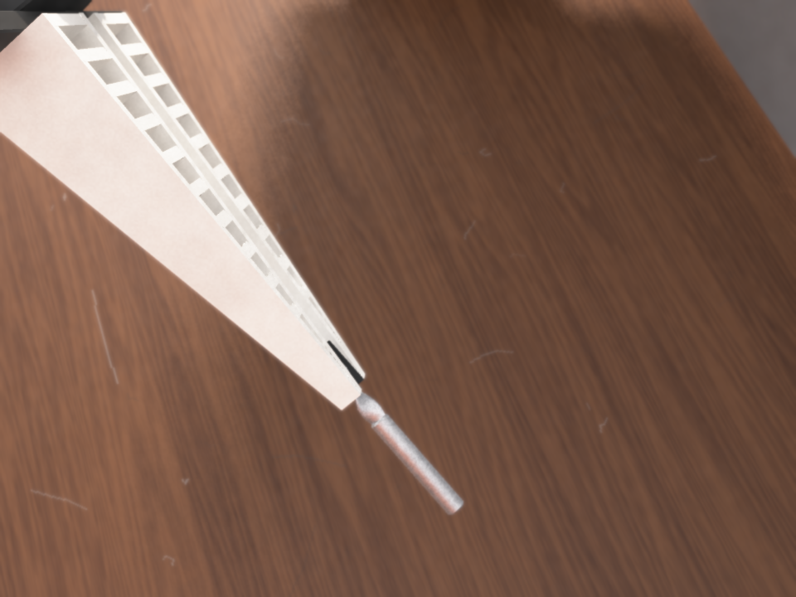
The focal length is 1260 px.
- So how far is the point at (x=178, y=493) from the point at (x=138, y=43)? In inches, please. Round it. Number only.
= 9
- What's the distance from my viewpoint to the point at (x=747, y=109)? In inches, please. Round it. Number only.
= 25
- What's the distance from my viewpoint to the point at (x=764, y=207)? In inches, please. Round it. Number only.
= 23
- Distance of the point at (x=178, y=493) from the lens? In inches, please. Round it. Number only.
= 20
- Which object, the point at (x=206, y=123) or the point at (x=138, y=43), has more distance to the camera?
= point at (x=206, y=123)
